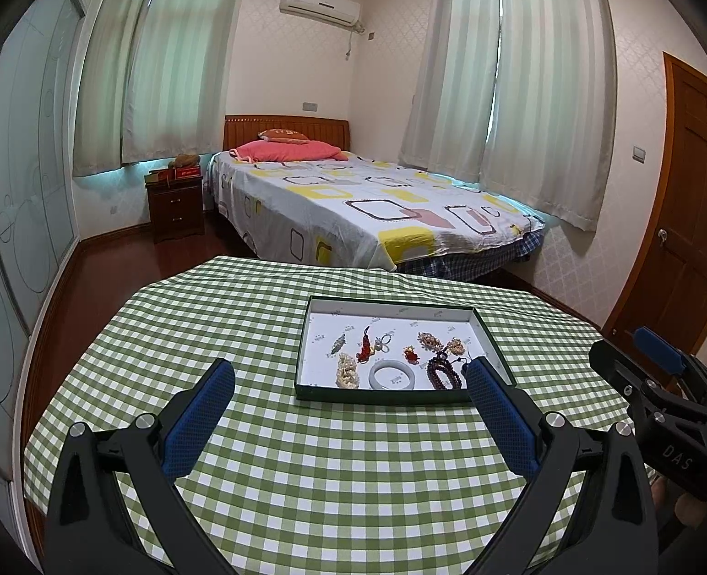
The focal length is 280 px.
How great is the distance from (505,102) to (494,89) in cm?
17.3

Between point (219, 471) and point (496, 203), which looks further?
point (496, 203)

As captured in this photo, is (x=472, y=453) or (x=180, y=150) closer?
(x=472, y=453)

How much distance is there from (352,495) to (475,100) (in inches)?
85.39

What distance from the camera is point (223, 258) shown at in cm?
70.6

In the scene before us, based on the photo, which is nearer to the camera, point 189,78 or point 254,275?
point 254,275

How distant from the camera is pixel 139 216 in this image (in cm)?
186.3

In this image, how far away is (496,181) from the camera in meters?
1.653

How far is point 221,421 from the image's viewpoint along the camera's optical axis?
30.2 cm

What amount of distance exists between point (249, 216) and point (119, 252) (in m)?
1.259

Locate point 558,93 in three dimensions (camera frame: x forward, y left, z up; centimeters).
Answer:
(105.3, -124.9, 116.8)

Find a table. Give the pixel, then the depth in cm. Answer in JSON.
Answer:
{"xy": [306, 490], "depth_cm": 24.6}

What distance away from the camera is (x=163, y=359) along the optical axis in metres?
0.365

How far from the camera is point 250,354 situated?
1.350 feet

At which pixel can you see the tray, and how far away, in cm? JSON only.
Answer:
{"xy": [308, 348], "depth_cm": 44.1}

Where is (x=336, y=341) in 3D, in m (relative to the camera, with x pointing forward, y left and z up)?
(0.457, 0.028, -0.088)

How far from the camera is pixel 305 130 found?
2.443 m

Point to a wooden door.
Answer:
(686,216)

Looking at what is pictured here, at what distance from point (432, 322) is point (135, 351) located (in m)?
0.548

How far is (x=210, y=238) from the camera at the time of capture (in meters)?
1.937
